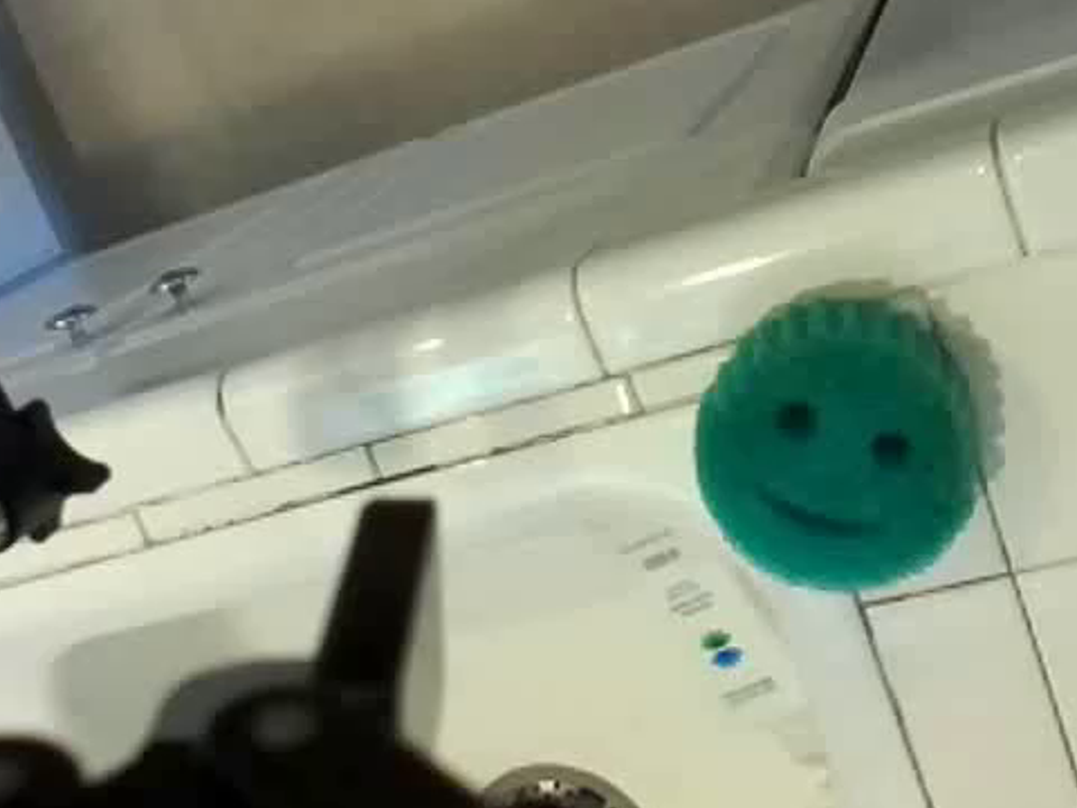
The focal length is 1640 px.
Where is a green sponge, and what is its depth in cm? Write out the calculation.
Pixel: (838, 456)
Opposite edges: (838, 299), (838, 589)
Size in pixels = 589 - 299 = 290 px
Actual size ≈ 10.0 cm
Distance = focal length × actual size / size in pixels = 1640 × 10.0 / 290 = 56.6 cm
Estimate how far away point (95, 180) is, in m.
1.682
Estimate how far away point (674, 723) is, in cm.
88.3
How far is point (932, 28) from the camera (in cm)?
92.4
